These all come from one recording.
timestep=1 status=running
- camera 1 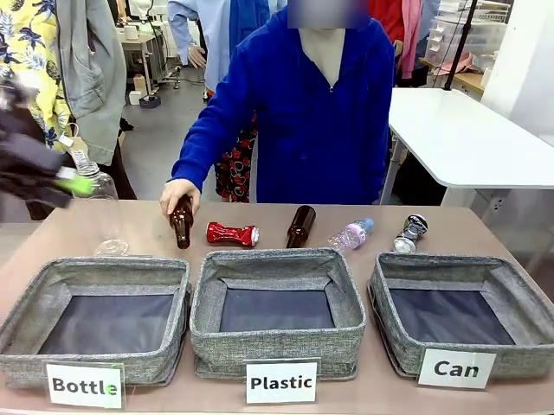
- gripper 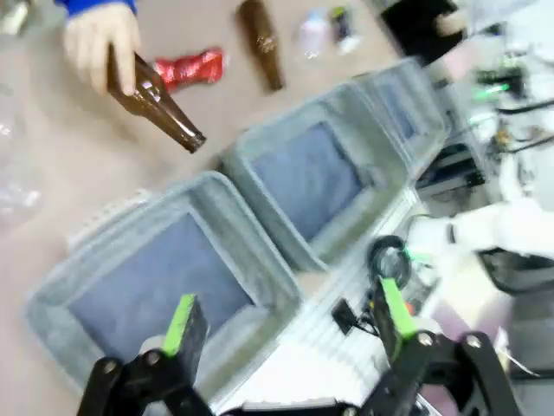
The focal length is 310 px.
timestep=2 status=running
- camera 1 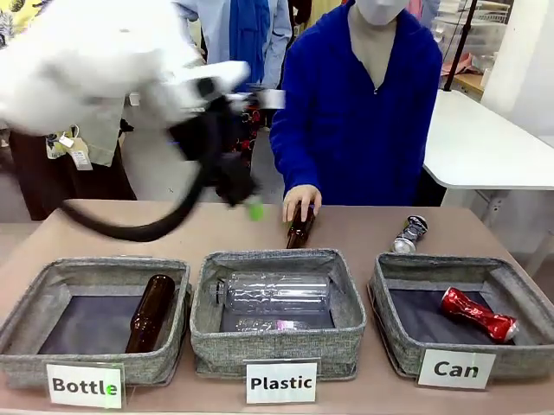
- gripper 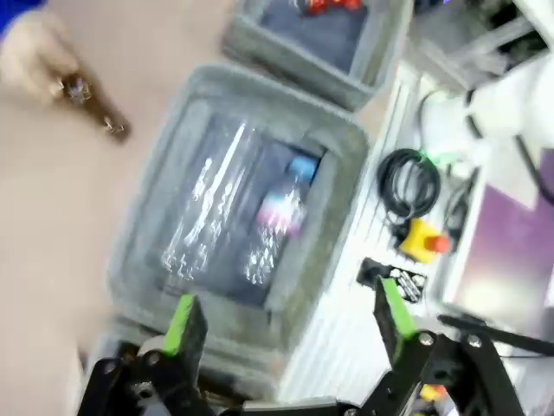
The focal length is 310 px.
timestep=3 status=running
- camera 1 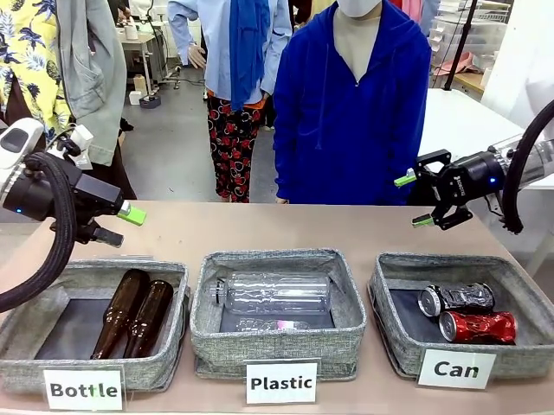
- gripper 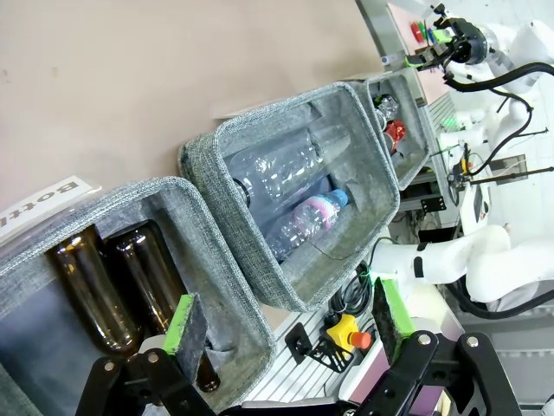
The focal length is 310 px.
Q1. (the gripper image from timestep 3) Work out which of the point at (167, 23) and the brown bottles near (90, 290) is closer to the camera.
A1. the brown bottles near (90, 290)

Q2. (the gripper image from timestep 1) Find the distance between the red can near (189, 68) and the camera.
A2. 406 mm

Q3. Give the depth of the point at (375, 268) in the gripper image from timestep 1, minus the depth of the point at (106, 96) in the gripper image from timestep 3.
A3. 499 mm

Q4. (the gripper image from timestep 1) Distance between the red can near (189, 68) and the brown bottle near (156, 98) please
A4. 132 mm

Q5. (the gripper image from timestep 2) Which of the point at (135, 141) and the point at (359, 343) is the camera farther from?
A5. the point at (359, 343)

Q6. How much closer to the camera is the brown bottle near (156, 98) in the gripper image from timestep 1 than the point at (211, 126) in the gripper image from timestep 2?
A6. 85 mm

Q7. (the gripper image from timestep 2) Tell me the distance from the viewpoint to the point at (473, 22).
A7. 1627 mm

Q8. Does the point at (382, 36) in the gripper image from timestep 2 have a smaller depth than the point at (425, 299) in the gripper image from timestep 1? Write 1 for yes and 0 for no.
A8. 1

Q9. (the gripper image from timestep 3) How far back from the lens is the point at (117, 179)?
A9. 293 mm

